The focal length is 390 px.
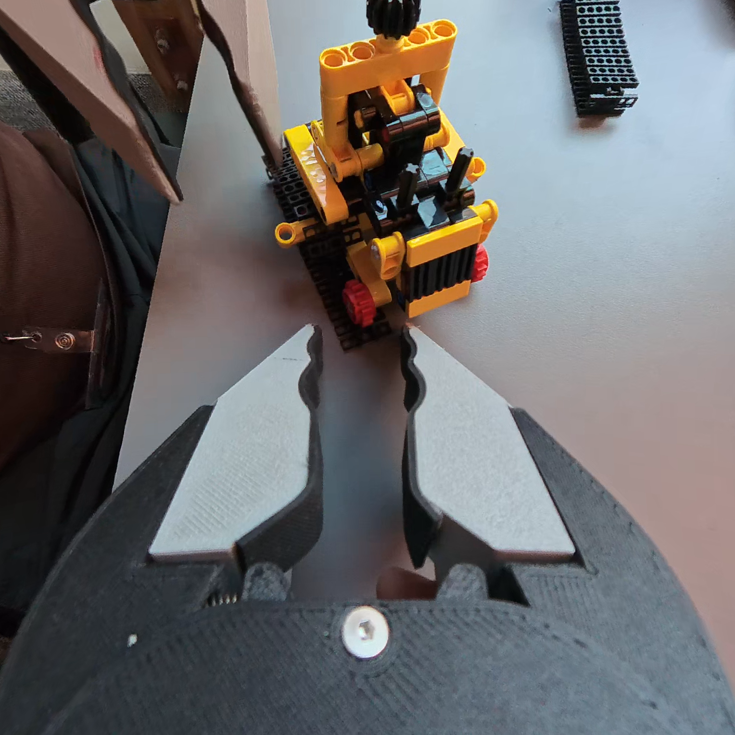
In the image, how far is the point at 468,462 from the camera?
0.08 metres

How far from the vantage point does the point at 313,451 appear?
82mm

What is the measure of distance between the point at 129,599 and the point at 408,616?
41 millimetres

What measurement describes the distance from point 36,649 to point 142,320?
0.29 metres

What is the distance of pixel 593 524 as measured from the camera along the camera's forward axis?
0.07 meters

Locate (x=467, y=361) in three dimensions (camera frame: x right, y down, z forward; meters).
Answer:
(0.039, -0.003, 0.154)

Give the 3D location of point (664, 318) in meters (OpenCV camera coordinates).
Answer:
(0.120, -0.020, 0.158)

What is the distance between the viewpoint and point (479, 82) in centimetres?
18.7

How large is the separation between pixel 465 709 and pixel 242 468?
0.172 feet

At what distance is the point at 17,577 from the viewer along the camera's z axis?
248 mm

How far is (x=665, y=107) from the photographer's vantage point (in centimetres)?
18.4

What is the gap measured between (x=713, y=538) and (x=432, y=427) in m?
0.13

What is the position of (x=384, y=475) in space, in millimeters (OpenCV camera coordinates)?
(6, 40, 143)

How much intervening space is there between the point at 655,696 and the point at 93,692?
0.212 ft

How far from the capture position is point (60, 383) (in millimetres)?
261

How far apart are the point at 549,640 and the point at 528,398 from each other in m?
0.11

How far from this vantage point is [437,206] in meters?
0.12

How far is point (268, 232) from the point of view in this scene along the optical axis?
0.550 feet
